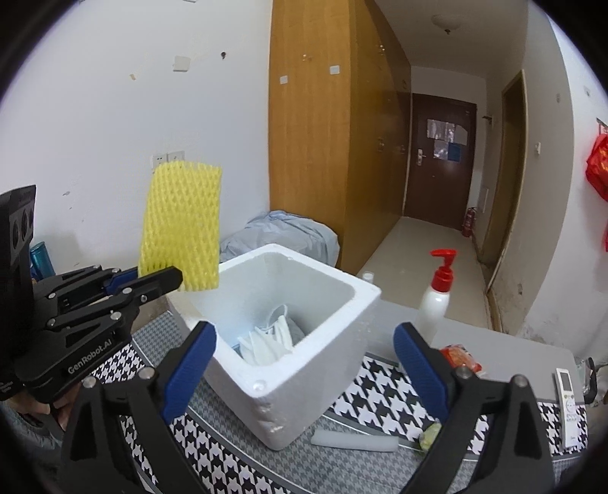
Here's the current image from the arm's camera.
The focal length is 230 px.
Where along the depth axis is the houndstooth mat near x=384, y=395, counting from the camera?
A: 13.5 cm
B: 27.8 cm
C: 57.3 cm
B
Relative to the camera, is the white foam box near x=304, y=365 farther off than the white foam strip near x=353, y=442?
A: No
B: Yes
A
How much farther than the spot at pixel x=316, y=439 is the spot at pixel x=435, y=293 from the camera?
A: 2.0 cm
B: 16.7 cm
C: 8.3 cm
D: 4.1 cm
D
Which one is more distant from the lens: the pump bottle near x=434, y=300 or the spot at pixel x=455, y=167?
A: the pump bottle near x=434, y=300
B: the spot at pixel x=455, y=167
B
